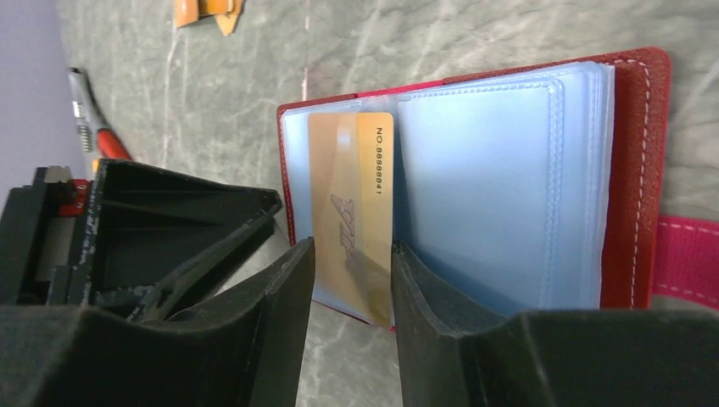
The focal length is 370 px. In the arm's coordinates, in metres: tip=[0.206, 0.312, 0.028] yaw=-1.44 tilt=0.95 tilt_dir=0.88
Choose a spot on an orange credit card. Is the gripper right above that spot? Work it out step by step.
Orange credit card: pixel (352, 203)
Spot straight below the gripper: (352, 247)
Offset right in the image ≈ 0.005 m
Offset up in the image ≈ 0.020 m
Image right, in the arm's axes = (cos(yaw), sin(yaw)) = (cos(-1.44), sin(-1.44)) = (0.130, -0.991)
Image up, in the arm's axes = (-sin(yaw), cos(yaw)) = (0.991, 0.130)
Move = offset right · image right + offset up · image up = 0.005 · (0.130, -0.991) + 0.020 · (0.991, 0.130) = (0.020, -0.002) m
Goal = tip + move = (0.206, 0.312) + (0.020, -0.002) = (0.226, 0.310) m
Length of the move = √(0.020² + (-0.002)²) = 0.02010 m
Lined up (within 0.02 m)? 0.02010 ≥ 0.02, so no
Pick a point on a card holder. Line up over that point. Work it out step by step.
Card holder: pixel (649, 170)
Spot straight below the gripper: (352, 247)
Offset right in the image ≈ 0.091 m
Offset up in the image ≈ 0.038 m
Image right, in the arm's axes = (cos(yaw), sin(yaw)) = (cos(-1.44), sin(-1.44)) = (0.130, -0.991)
Image up, in the arm's axes = (-sin(yaw), cos(yaw)) = (0.991, 0.130)
Move = offset right · image right + offset up · image up = 0.091 · (0.130, -0.991) + 0.038 · (0.991, 0.130) = (0.049, -0.085) m
Goal = tip + move = (0.206, 0.312) + (0.049, -0.085) = (0.255, 0.227) m
Length of the move = √(0.049² + (-0.085)²) = 0.098 m
Lined up already (within 0.02 m)? 0.098 ≥ 0.02, so no
